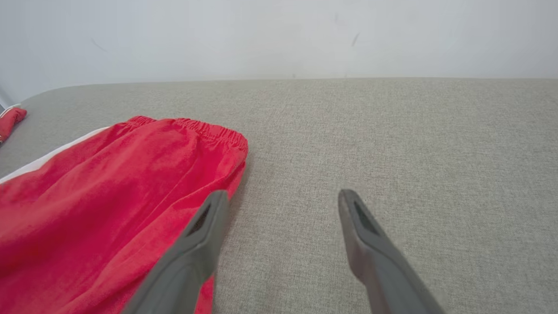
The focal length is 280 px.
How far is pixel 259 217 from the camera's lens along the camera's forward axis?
0.673ft

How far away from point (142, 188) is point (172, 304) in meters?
0.156

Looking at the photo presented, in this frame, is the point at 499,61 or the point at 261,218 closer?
the point at 261,218

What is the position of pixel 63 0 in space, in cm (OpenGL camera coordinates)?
(-44.3, 32.1, -58.1)

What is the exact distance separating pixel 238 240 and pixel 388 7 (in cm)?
42.3

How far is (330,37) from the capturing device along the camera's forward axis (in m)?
0.486

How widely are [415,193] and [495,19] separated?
14.86 inches

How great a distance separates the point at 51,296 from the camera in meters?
0.169

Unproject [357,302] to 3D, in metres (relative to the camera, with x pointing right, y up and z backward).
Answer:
(0.045, -0.084, -0.154)

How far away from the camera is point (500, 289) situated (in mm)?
146

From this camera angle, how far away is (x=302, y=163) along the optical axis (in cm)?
23.9

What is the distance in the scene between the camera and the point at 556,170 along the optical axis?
19.7 centimetres

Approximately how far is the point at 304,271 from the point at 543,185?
7.29 inches

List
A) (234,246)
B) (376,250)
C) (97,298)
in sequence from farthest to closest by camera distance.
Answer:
(234,246) > (97,298) > (376,250)

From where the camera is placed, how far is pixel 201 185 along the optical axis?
0.220m

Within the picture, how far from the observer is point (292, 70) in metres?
0.547

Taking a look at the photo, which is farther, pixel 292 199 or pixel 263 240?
pixel 292 199
